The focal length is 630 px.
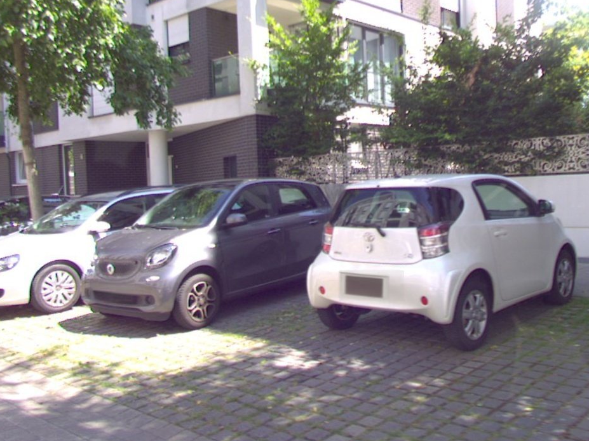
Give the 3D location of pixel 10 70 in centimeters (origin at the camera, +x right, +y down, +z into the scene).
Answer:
(-554, -287, 1276)

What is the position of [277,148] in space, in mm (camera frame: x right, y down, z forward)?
(-368, -1639, 14785)

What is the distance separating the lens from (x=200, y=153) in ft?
60.8

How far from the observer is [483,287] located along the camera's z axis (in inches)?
209

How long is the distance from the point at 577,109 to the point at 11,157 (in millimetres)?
21407

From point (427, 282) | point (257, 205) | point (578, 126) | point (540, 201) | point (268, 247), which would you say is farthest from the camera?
point (578, 126)

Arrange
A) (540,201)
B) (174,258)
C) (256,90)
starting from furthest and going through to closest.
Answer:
(256,90) > (174,258) > (540,201)

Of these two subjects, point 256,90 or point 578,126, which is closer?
point 578,126

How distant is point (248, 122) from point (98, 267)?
8.79m

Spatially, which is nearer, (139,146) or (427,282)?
(427,282)

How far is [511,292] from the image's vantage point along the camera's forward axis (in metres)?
5.75

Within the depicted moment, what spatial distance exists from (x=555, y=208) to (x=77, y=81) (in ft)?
26.5

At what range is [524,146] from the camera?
11048mm

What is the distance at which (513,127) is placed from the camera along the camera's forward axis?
10.6 m

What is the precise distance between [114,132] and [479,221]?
588 inches

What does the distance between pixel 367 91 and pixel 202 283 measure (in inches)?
362

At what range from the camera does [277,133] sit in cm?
1461

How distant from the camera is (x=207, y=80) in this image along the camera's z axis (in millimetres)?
16289

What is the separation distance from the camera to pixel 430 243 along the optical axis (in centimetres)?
525

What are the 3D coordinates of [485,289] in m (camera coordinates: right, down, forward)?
(1.64, 0.57, 5.34)

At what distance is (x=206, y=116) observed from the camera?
16.3 metres

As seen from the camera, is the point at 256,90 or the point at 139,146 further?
the point at 139,146

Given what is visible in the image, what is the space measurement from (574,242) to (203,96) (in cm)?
1159
